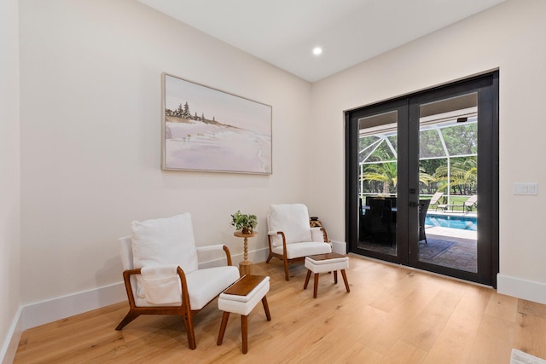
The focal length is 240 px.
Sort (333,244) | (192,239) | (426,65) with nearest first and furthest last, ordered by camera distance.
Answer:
(192,239) < (426,65) < (333,244)

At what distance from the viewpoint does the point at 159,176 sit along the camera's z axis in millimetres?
2768

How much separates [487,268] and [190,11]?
4.58 metres

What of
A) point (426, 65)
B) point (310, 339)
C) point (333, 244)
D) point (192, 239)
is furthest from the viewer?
point (333, 244)

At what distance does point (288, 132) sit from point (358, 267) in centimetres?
244

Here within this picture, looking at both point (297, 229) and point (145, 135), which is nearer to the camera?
point (145, 135)

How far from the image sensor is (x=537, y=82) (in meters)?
2.45

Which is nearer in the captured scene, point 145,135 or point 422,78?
point 145,135

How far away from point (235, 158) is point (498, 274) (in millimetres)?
3379

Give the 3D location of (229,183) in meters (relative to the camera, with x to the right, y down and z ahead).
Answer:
(-0.61, 0.02, 3.39)

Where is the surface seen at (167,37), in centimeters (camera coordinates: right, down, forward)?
(-125, -172, 285)

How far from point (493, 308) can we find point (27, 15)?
196 inches

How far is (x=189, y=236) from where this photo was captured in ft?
7.96

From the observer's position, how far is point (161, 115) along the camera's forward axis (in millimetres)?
2764

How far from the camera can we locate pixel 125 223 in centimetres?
252

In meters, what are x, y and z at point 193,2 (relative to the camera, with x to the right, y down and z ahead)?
(-0.88, -1.98, 2.64)

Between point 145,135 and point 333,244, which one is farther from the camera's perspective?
point 333,244

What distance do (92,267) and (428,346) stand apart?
2.98 metres

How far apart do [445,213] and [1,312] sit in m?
4.35

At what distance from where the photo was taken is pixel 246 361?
1636 millimetres

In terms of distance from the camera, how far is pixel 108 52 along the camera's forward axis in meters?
2.45

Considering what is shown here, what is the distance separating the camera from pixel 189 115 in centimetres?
295

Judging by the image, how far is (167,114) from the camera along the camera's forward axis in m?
2.78
